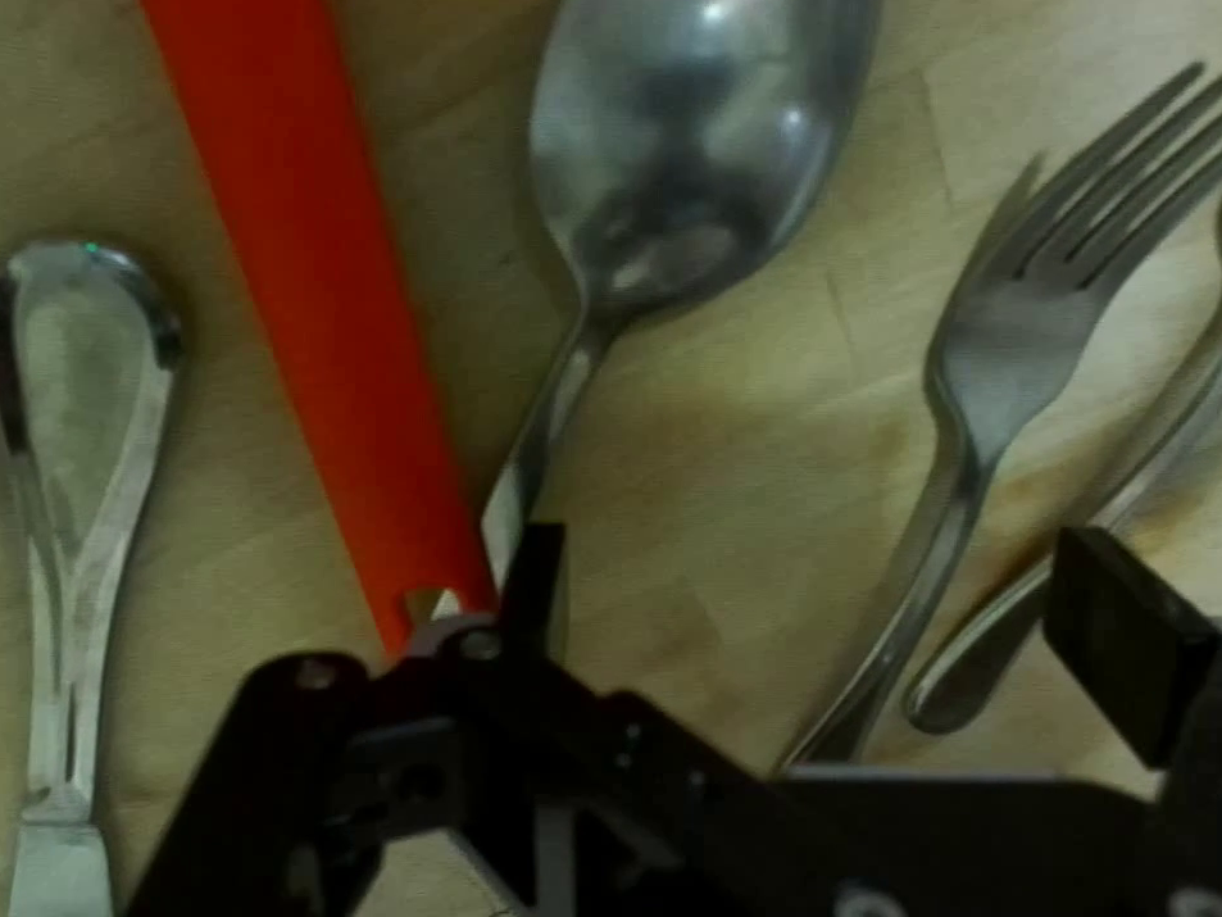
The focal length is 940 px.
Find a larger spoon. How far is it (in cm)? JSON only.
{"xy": [699, 87], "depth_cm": 11.4}
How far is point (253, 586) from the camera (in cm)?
16.3
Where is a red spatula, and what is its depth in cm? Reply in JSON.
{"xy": [248, 42], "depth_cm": 10.4}
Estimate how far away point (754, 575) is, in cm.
18.0
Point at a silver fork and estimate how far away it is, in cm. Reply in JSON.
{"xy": [1068, 241], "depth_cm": 14.7}
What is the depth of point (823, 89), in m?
0.115
